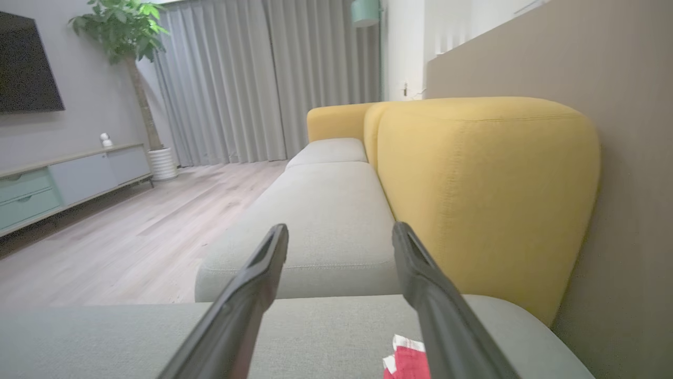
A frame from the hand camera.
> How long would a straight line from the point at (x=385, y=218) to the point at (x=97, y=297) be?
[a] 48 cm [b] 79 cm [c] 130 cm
c
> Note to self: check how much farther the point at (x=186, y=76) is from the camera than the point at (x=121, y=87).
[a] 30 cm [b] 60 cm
b
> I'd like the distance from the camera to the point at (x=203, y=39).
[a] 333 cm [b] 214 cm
a
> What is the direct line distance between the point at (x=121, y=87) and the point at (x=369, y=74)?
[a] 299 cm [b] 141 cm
a
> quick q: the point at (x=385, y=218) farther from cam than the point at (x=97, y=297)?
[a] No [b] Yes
a
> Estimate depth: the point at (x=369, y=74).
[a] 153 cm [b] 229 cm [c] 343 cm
c
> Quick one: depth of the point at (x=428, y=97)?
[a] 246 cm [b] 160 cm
b
